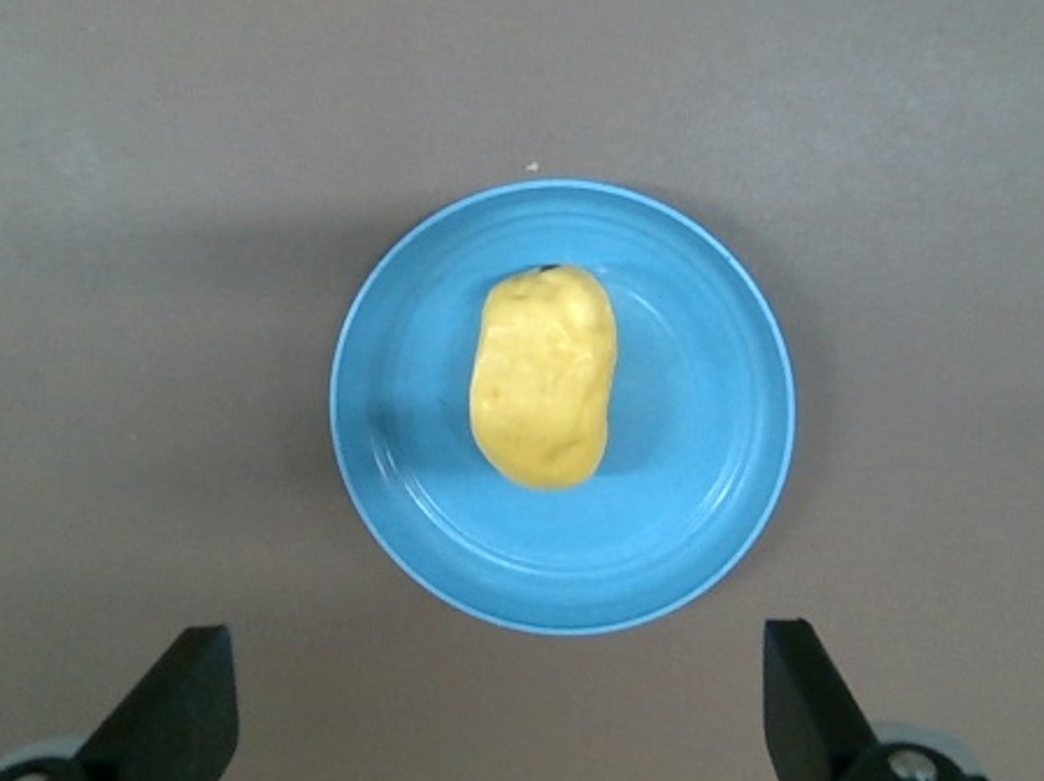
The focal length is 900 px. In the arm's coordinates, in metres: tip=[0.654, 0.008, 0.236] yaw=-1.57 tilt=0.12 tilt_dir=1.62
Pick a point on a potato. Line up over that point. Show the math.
Potato: pixel (542, 380)
Going straight down, the gripper lands at: (584, 408)
Error right in the picture ≈ -0.016 m
Error up in the picture ≈ 0.012 m
Picture right, in the arm's axes = (cos(yaw), sin(yaw)) = (cos(-1.57), sin(-1.57)) = (0.001, -1.000)
Picture up, in the arm's axes = (-sin(yaw), cos(yaw)) = (1.000, 0.001)
Move = error right × picture right + error up × picture up = -0.016 × (0.001, -1.000) + 0.012 × (1.000, 0.001) = (0.012, 0.016) m
Goal = tip + move = (0.654, 0.008) + (0.012, 0.016) = (0.666, 0.024) m
Distance to move = √(0.012² + 0.016²) = 0.02000 m
Lined up before moving (within 0.02 m)? 0.02000 ≥ 0.02, so no
